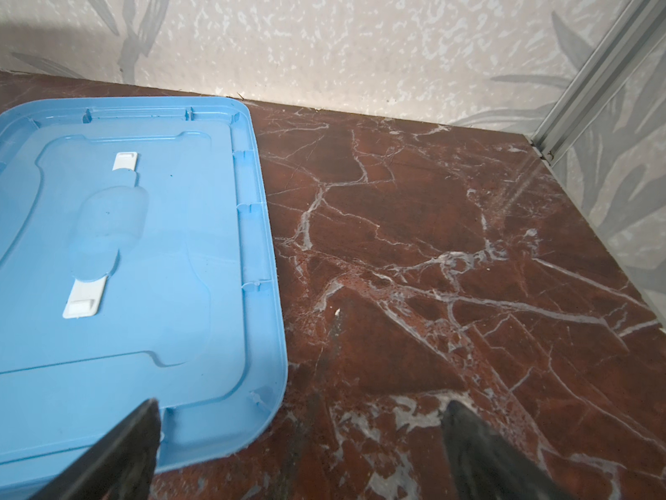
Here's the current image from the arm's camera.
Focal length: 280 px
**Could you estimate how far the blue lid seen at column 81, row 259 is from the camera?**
178 mm.

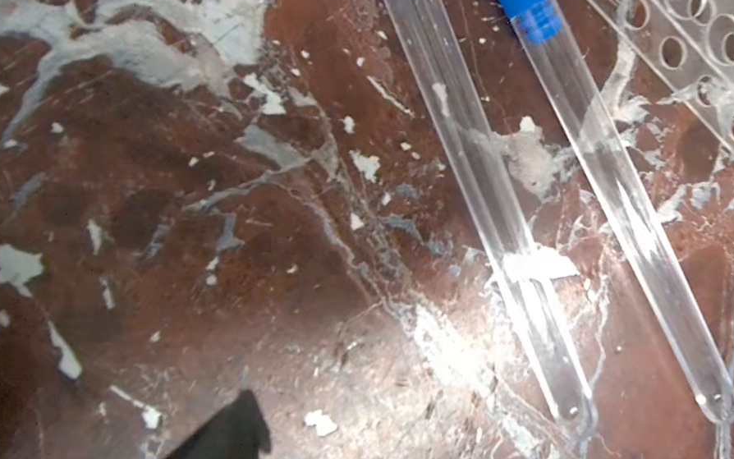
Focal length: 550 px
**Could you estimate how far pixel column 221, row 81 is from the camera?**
159 mm.

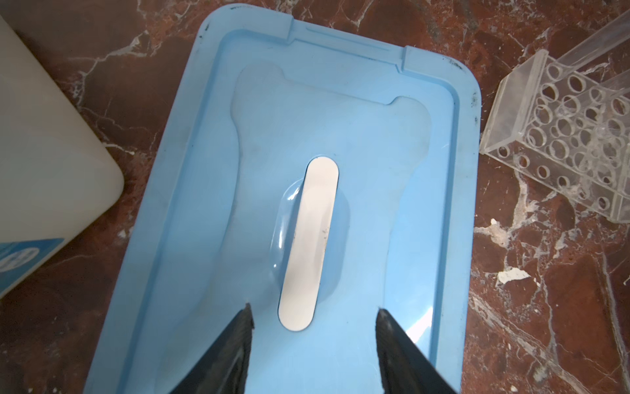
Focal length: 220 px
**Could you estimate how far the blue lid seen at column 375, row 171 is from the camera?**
175 mm.

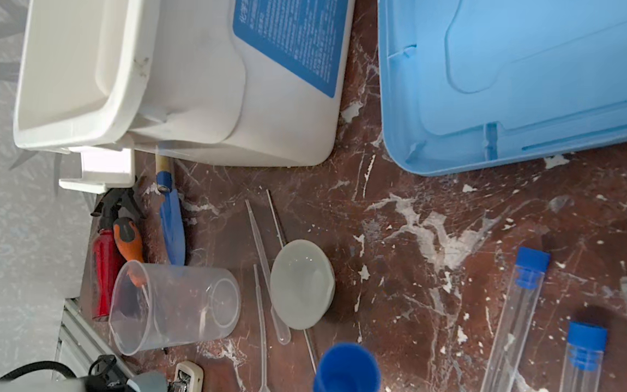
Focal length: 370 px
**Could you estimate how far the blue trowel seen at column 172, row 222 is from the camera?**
472 mm.

